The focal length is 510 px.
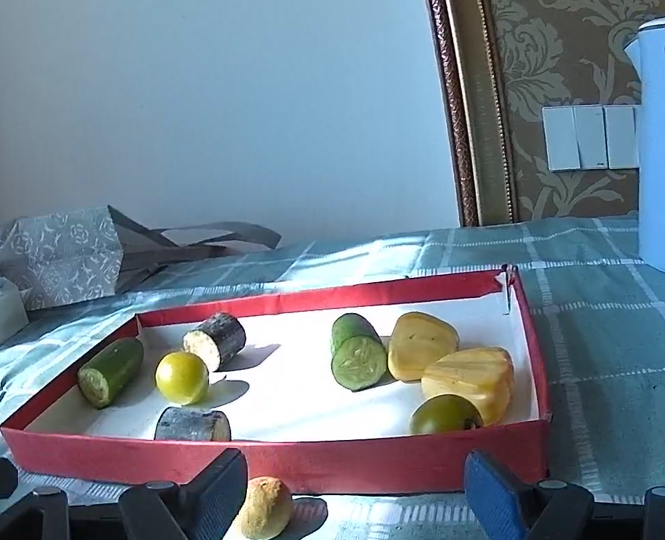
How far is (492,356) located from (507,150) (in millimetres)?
489

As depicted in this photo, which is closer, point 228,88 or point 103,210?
point 103,210

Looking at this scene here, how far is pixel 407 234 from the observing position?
658 mm

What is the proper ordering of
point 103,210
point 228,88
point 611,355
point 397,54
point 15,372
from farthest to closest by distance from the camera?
point 228,88 > point 397,54 > point 103,210 > point 15,372 > point 611,355

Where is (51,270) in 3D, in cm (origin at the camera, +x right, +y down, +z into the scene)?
(-38.6, -1.0, 63.6)

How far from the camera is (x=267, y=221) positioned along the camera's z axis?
855mm

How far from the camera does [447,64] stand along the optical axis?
2.111ft

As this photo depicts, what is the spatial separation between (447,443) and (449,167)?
23.49 inches

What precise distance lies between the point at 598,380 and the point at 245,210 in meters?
0.691

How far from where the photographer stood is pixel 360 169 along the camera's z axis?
78.1 centimetres

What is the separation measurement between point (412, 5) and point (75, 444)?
705mm

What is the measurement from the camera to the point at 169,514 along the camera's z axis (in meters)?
0.077

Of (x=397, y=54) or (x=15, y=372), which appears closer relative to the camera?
(x=15, y=372)

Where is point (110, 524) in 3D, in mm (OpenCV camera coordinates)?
(-40, 44, 78)

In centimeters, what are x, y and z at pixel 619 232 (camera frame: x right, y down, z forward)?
(32.0, -5.0, 51.5)

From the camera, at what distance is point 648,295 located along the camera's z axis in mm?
357

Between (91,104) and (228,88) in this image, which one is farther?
(91,104)

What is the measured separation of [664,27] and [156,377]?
485 mm

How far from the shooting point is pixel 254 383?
33.3 centimetres

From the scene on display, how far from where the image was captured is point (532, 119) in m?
0.650

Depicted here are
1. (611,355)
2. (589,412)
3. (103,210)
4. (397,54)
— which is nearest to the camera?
(589,412)

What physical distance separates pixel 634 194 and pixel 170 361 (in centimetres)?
64.5

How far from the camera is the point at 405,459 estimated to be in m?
0.197
